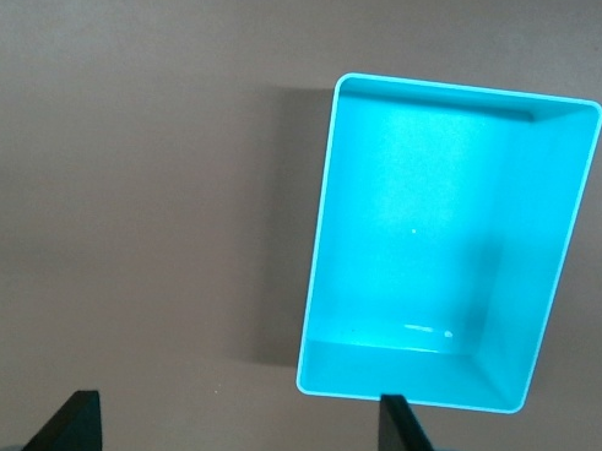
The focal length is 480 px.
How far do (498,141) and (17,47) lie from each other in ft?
1.756

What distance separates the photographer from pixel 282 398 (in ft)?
1.995

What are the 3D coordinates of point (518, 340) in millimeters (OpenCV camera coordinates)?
(224, 119, 499)

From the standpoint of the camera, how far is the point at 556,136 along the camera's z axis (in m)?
0.479

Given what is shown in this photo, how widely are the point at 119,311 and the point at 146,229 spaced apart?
11.2cm

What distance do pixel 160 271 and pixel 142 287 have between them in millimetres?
30

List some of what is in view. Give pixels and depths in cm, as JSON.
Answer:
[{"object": "turquoise bin", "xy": [445, 243], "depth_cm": 56.3}]

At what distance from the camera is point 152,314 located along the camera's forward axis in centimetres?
57.4

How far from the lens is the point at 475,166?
1.782ft

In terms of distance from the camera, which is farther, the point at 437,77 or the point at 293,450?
the point at 293,450

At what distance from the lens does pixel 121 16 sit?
49.2 cm

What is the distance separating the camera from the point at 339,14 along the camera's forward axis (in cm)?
50.1

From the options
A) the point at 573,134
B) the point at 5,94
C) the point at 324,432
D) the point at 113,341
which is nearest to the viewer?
the point at 573,134

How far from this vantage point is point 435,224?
1.829 ft

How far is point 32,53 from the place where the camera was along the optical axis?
496 millimetres

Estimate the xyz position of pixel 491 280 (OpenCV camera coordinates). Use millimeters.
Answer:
(225, 65, 574)

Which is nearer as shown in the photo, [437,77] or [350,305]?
[437,77]

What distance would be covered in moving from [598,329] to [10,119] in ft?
2.427
